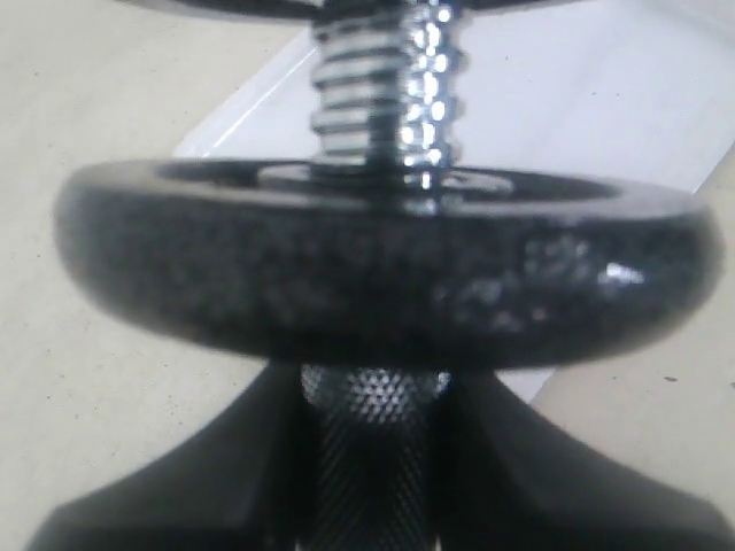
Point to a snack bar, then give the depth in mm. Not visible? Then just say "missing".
missing
The surface at 288,131 — depth? Measure in mm. Roughly is fine. Digits only.
302
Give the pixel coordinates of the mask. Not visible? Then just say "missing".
missing
camera to the surface at 130,373 distance pls
Measure in mm. Roughly is fine. Digits only.
258
Distance between the surface at 334,95 and the dumbbell bar at 376,402 please
Measure in mm. Roughly is fine. Digits only. Not visible? Then just say "missing".
52
